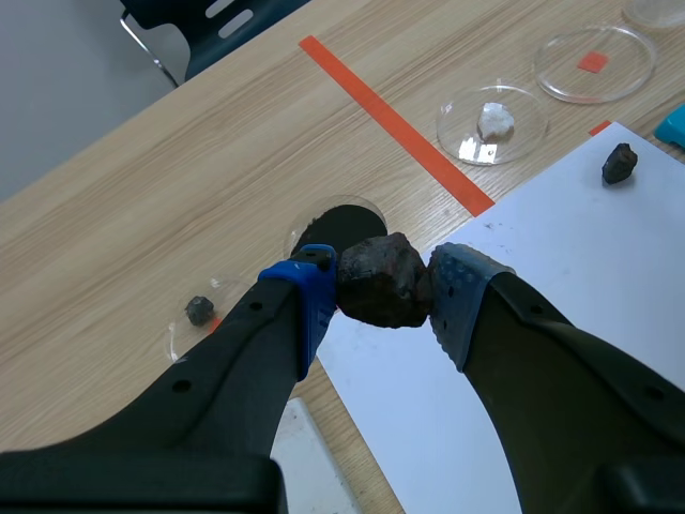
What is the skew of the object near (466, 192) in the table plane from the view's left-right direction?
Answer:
60°
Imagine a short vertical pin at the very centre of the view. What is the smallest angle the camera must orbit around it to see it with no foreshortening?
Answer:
57°
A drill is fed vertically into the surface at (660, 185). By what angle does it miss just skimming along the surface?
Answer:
90°
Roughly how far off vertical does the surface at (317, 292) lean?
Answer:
3°
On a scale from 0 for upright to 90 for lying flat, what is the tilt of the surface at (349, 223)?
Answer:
89°
